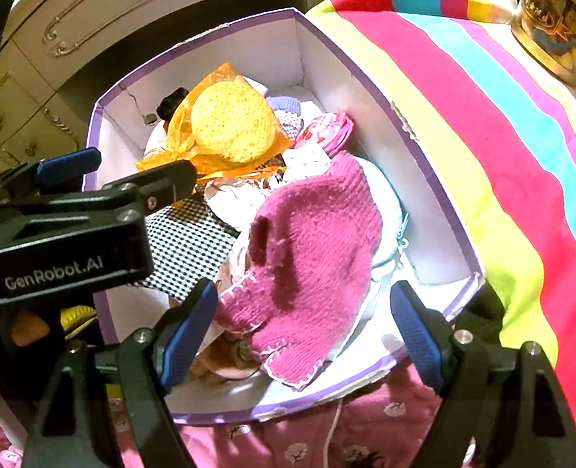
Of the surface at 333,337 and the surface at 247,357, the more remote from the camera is the surface at 247,357.
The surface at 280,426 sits 15 centimeters from the camera.
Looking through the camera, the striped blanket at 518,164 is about 14 centimeters away.
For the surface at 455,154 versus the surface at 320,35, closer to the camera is the surface at 455,154.
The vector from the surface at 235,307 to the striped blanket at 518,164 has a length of 22 centimeters.
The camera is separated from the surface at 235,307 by 15 centimeters.
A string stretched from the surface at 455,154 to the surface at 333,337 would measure 14 centimeters.
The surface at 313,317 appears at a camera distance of 15 centimeters.
